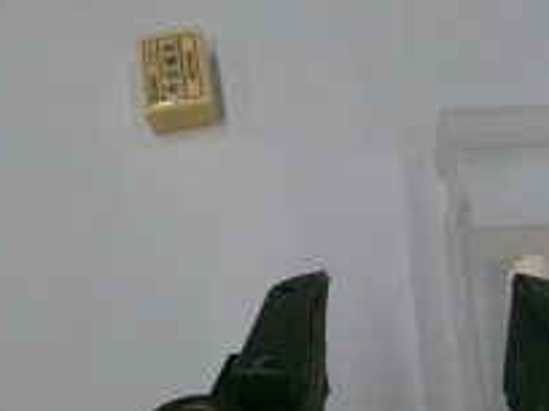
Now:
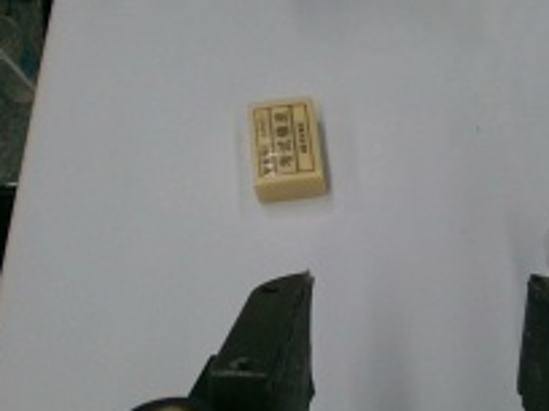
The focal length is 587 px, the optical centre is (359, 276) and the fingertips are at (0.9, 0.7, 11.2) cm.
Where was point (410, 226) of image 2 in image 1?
[303, 148]
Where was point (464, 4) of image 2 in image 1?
out of view
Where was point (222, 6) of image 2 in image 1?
out of view
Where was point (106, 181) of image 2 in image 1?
out of view
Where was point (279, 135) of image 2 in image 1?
[167, 65]
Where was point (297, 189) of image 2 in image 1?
[190, 118]
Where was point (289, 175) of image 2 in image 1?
[178, 102]
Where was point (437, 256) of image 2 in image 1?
[330, 174]
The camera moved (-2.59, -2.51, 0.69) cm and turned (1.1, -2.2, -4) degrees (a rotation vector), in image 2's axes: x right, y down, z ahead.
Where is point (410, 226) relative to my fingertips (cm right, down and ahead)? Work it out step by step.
Same point in image 1: (303, 148)
Lens distortion: small
With the camera's turn undone = (303, 148) rotated by (-1.1, 2.2, 4) degrees = (334, 157)
Disparity in x = 334 - 410 = -76 px
Pixels from centre = 334 - 359 = -25 px
Depth = (focal length * move right - pixels from centre * move ahead) / disparity = (587 * (-2.59) - (-25) * 0.69) / (-76) = (-1520.33 - (-17.25)) / (-76) = -1503.08 / (-76) = 19.8 cm
Right of the camera = (x - centre x) * depth / focal length = (410 - 359) * 19.8 / 587 = 1.7 cm
Down from the camera = (y - centre y) * depth / focal length = (226 - 276) * 19.8 / 587 = -1.7 cm
From the fingertips = (right, down, depth) - fingertips = (1.7, -1.7, 19.8) - (0.9, 0.7, 11.2) = (0.8, -2.4, 8.6) cm
Between the fingers? no
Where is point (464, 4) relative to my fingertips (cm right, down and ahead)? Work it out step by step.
Same point in image 1: out of view, so can't triangulate
Depth ~ 23.4 cm
Right of the camera ~ 4.2 cm
Down from the camera ~ -11.0 cm
From the fingertips = (right, down, depth) - fingertips = (4.2, -11.0, 23.4) - (0.9, 0.7, 11.2) = (3.3, -11.7, 12.2) cm
Between the fingers? no
